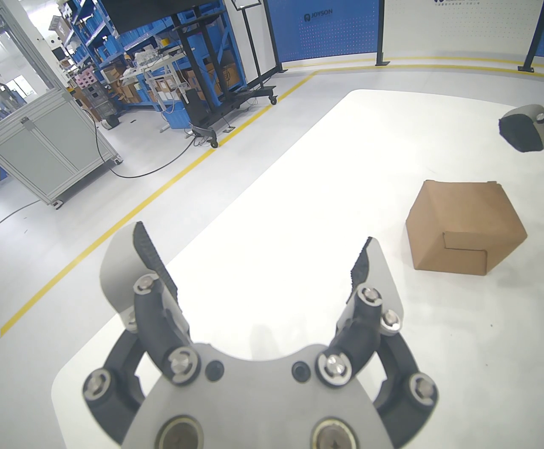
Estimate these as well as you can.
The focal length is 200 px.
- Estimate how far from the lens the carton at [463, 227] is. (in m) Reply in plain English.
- The z-distance from the camera to the carton at [463, 227] is 0.193 meters.
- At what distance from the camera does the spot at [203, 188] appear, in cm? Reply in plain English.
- The distance from the camera to the spot at [203, 188] is 162.0 centimeters.
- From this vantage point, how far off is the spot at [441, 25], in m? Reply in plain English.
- From the lens, the spot at [441, 25] is about 1.770 meters away.
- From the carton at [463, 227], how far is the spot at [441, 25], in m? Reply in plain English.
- Measured point to point, the carton at [463, 227] and the spot at [441, 25] are 3.058 meters apart.
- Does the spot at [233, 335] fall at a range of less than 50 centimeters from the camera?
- Yes.
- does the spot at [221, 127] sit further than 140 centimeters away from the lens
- Yes.
